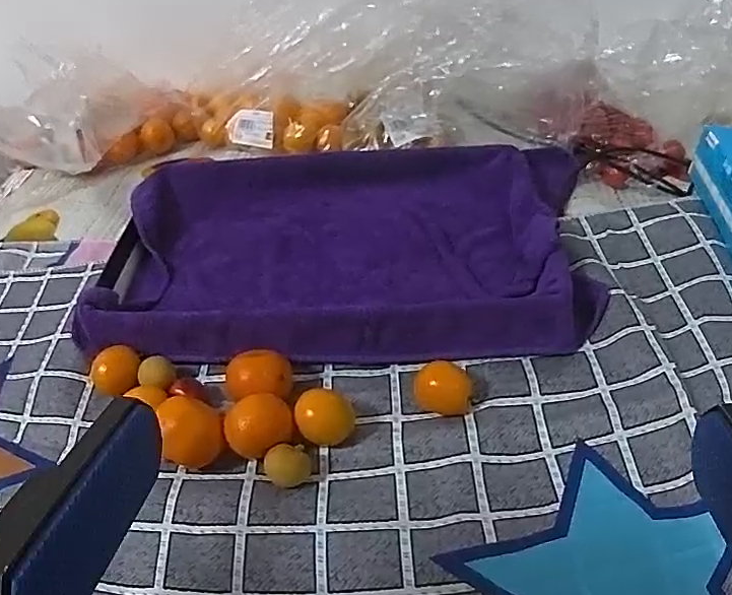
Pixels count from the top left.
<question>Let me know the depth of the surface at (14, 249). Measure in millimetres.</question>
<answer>About 530 millimetres.</answer>
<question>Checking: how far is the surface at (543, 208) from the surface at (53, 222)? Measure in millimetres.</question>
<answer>About 460 millimetres.</answer>
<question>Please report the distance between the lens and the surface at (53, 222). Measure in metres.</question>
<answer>About 0.566 metres.</answer>
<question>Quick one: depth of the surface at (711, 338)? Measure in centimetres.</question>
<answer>About 36.8 centimetres.</answer>
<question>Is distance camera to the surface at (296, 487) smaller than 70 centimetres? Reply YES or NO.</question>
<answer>YES.</answer>
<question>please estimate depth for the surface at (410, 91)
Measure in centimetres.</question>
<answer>About 56.0 centimetres.</answer>
